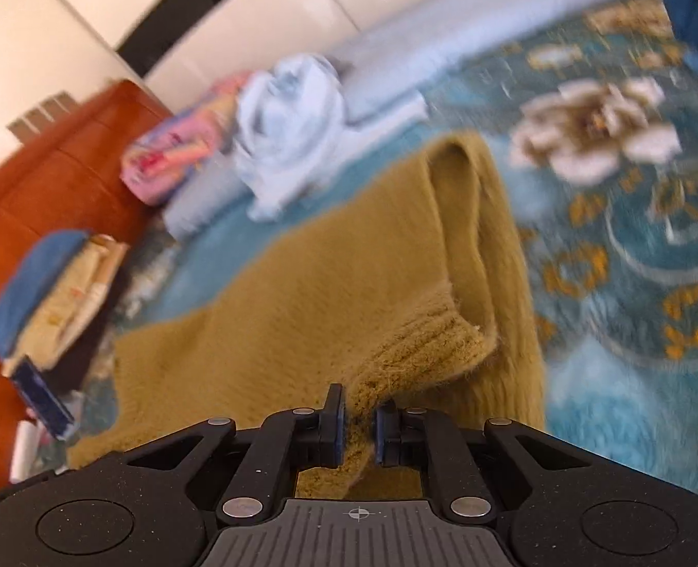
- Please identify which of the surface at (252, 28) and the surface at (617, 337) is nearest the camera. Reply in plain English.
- The surface at (617, 337) sits closer.
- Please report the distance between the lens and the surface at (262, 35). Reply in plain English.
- About 1.646 m.
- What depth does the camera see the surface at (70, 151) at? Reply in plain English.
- The depth is 1.105 m.
